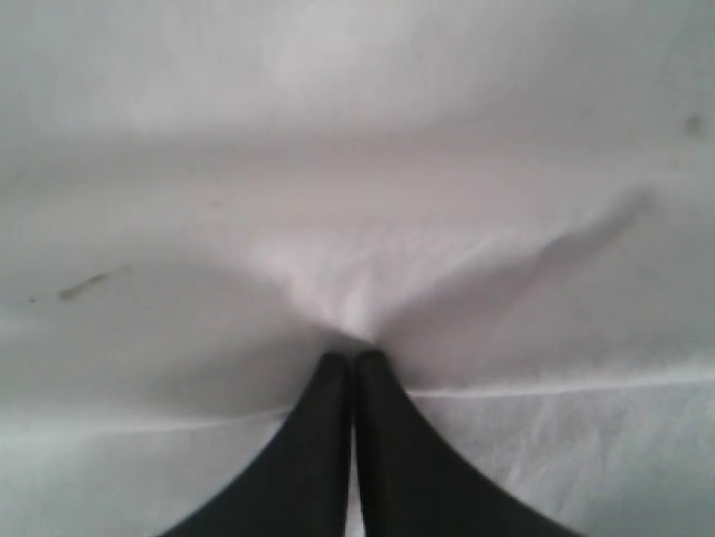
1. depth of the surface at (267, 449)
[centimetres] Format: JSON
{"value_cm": 8.0}
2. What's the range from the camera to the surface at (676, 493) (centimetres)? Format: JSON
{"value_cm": 11.6}
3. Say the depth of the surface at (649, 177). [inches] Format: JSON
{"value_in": 4.4}
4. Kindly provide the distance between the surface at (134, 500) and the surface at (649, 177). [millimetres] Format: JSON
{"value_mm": 130}
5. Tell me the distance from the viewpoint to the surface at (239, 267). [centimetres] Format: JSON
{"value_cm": 11.4}
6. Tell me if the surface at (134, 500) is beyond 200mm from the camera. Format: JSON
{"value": false}
